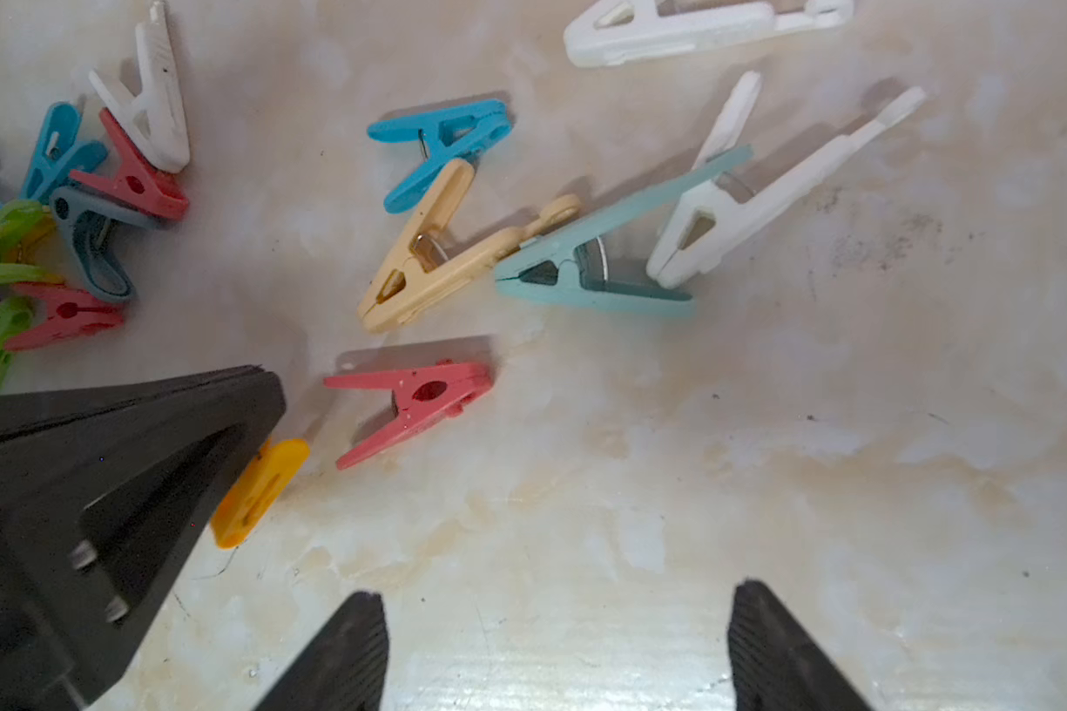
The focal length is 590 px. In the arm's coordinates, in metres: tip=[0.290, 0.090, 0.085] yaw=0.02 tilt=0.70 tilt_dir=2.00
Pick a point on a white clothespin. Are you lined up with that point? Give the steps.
White clothespin: pixel (679, 255)
Going straight down, the gripper lands at: (655, 531)
Error right in the image ≈ 0.010 m
Error up in the image ≈ 0.073 m
Image right, in the arm's axes = (cos(yaw), sin(yaw)) = (cos(0.02), sin(0.02)) = (1.000, 0.020)
Image up, in the arm's axes = (-sin(yaw), cos(yaw)) = (-0.020, 1.000)
Move = error right × image right + error up × image up = 0.010 × (1.000, 0.020) + 0.073 × (-0.020, 1.000) = (0.009, 0.073) m
Target = tip + move = (0.290, 0.090) + (0.009, 0.073) = (0.299, 0.163) m
Length of the move = √(0.009² + 0.073²) = 0.074 m
Lined up (within 0.02 m)? 0.074 ≥ 0.02, so no
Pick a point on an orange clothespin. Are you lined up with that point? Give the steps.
Orange clothespin: pixel (424, 274)
Going straight down, the gripper lands at: (655, 531)
Error right in the image ≈ -0.070 m
Error up in the image ≈ 0.072 m
Image right, in the arm's axes = (cos(yaw), sin(yaw)) = (cos(0.02), sin(0.02)) = (1.000, 0.020)
Image up, in the arm's axes = (-sin(yaw), cos(yaw)) = (-0.020, 1.000)
Move = error right × image right + error up × image up = -0.070 × (1.000, 0.020) + 0.072 × (-0.020, 1.000) = (-0.071, 0.071) m
Target = tip + move = (0.290, 0.090) + (-0.071, 0.071) = (0.219, 0.161) m
Length of the move = √((-0.071)² + 0.071²) = 0.100 m
Lined up (within 0.02 m)? 0.100 ≥ 0.02, so no
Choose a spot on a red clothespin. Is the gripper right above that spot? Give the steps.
Red clothespin: pixel (435, 389)
Going straight down, the gripper lands at: (655, 531)
Error right in the image ≈ -0.070 m
Error up in the image ≈ 0.038 m
Image right, in the arm's axes = (cos(yaw), sin(yaw)) = (cos(0.02), sin(0.02)) = (1.000, 0.020)
Image up, in the arm's axes = (-sin(yaw), cos(yaw)) = (-0.020, 1.000)
Move = error right × image right + error up × image up = -0.070 × (1.000, 0.020) + 0.038 × (-0.020, 1.000) = (-0.071, 0.037) m
Target = tip + move = (0.290, 0.090) + (-0.071, 0.037) = (0.219, 0.127) m
Length of the move = √((-0.071)² + 0.037²) = 0.080 m
Lined up (within 0.02 m)? 0.080 ≥ 0.02, so no
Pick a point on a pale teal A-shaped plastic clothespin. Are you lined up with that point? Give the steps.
Pale teal A-shaped plastic clothespin: pixel (557, 274)
Going straight down, the gripper lands at: (655, 531)
Error right in the image ≈ -0.026 m
Error up in the image ≈ 0.071 m
Image right, in the arm's axes = (cos(yaw), sin(yaw)) = (cos(0.02), sin(0.02)) = (1.000, 0.020)
Image up, in the arm's axes = (-sin(yaw), cos(yaw)) = (-0.020, 1.000)
Move = error right × image right + error up × image up = -0.026 × (1.000, 0.020) + 0.071 × (-0.020, 1.000) = (-0.027, 0.070) m
Target = tip + move = (0.290, 0.090) + (-0.027, 0.070) = (0.263, 0.160) m
Length of the move = √((-0.027)² + 0.070²) = 0.075 m
Lined up (within 0.02 m)? 0.075 ≥ 0.02, so no
